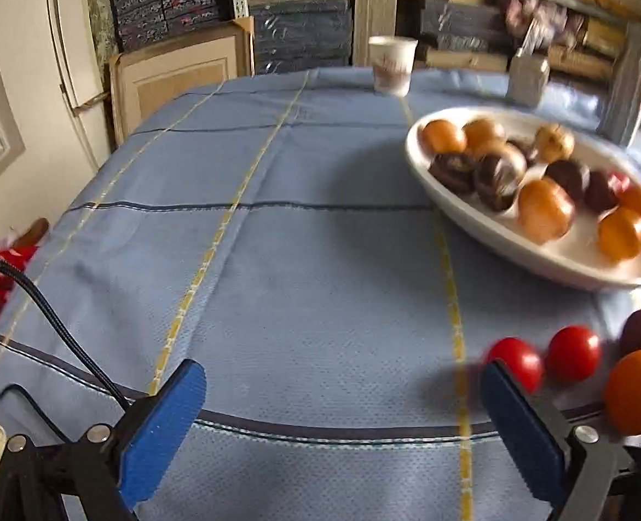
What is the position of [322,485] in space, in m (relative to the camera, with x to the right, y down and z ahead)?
(-0.001, 0.094, 0.119)

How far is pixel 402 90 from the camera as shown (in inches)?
17.63

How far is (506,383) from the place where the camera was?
8.8cm

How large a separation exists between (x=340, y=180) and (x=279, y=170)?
2.28 inches

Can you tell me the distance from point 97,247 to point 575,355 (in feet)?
1.100

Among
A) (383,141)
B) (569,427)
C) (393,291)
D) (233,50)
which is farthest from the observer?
(233,50)

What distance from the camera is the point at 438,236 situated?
22.2 centimetres

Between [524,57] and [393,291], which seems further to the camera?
[524,57]

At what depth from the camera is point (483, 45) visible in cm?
102.8

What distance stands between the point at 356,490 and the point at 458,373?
0.076m

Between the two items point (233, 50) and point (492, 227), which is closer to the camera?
point (492, 227)

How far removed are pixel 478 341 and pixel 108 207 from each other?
32.6 centimetres

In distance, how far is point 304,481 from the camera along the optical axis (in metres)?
0.121

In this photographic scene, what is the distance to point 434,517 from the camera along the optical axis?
0.336 feet

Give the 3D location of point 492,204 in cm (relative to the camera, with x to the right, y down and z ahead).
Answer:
(11.8, -4.0, 20.7)

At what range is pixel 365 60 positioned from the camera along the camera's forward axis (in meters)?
1.173

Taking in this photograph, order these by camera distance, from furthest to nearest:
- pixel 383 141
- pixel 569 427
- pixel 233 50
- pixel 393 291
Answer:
pixel 233 50, pixel 383 141, pixel 393 291, pixel 569 427

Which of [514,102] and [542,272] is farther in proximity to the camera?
[514,102]

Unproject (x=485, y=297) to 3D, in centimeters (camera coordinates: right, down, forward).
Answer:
(9.8, 2.1, 18.2)

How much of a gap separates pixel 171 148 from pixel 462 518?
0.419m

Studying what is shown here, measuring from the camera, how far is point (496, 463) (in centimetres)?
11.5

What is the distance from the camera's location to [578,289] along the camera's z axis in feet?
0.579

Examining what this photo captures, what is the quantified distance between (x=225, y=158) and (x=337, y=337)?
0.237 meters
